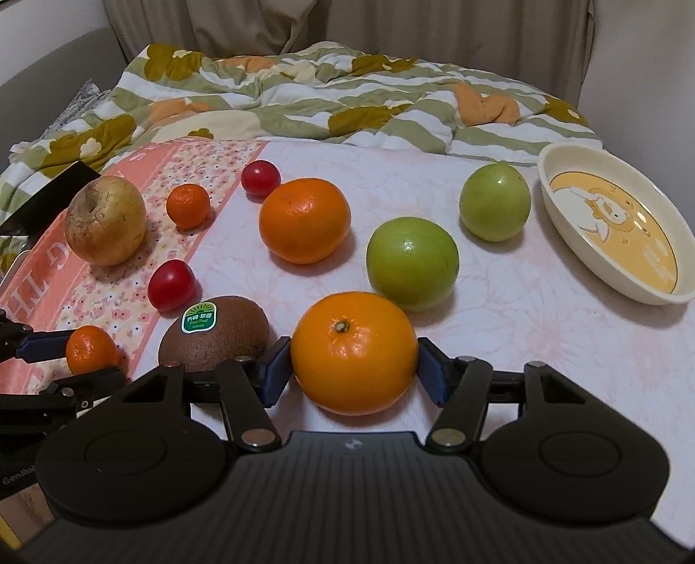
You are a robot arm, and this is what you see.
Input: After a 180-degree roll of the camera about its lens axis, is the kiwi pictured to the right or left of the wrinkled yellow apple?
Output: left
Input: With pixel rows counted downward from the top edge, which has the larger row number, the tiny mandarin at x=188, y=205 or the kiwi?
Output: the kiwi
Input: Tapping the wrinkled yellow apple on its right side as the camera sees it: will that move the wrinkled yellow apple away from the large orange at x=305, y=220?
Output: yes
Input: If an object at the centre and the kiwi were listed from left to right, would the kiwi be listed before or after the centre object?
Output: before
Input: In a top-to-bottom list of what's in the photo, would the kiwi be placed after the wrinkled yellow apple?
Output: yes
